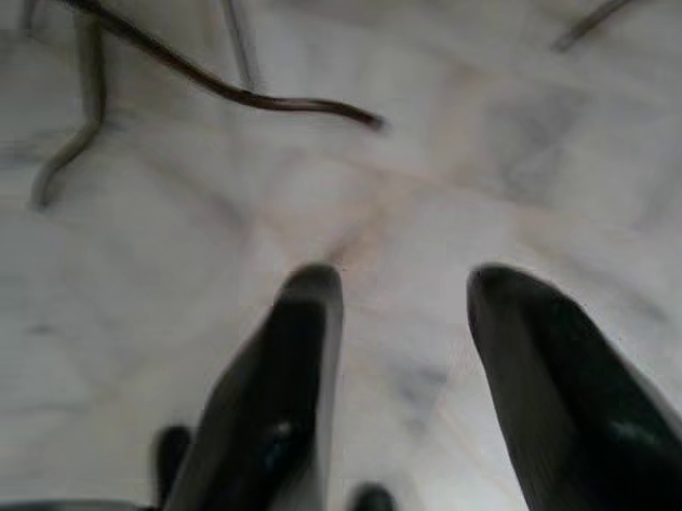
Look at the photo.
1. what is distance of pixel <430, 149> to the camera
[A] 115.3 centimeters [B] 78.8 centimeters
B
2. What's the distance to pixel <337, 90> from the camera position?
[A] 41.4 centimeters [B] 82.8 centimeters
B
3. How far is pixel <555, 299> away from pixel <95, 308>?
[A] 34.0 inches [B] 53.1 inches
A
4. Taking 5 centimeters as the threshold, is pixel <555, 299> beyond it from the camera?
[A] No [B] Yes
B
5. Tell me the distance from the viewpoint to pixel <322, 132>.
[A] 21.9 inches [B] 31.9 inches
B
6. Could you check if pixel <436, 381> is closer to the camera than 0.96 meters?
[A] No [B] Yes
B
